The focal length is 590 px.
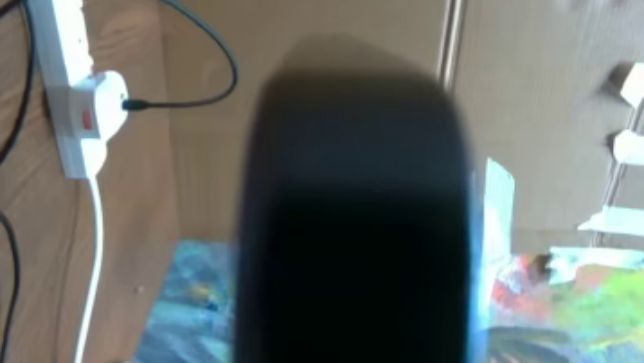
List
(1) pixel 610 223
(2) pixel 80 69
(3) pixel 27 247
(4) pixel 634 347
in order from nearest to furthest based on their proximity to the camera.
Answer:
(3) pixel 27 247
(2) pixel 80 69
(1) pixel 610 223
(4) pixel 634 347

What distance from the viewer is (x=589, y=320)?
114.9 cm

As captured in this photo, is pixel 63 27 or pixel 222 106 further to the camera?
pixel 222 106

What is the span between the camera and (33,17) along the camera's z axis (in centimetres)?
47.0

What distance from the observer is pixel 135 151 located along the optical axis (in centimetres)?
77.3

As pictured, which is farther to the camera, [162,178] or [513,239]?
[513,239]

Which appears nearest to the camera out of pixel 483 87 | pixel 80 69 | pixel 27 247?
pixel 27 247

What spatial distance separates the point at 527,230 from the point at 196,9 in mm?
670

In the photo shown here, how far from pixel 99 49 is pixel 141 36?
0.528 feet

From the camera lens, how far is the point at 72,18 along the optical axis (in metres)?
0.50

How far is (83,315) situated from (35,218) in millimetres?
150

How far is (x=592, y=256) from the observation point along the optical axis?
3.538 feet

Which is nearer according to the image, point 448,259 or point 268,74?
point 448,259

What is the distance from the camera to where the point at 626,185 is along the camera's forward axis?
3.330ft

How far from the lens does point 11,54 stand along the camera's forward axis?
1.451 feet

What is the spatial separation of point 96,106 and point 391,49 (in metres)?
0.51

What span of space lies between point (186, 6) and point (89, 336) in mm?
497

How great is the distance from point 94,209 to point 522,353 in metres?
0.93

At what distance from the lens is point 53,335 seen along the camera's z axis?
51.9 centimetres

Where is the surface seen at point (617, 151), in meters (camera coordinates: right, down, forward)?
(0.480, -0.047, 0.984)

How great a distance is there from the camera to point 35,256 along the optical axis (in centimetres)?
48.3

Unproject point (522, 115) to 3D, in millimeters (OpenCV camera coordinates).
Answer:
(315, -102, 952)

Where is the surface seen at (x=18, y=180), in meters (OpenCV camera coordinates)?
(-0.243, -0.001, 0.455)
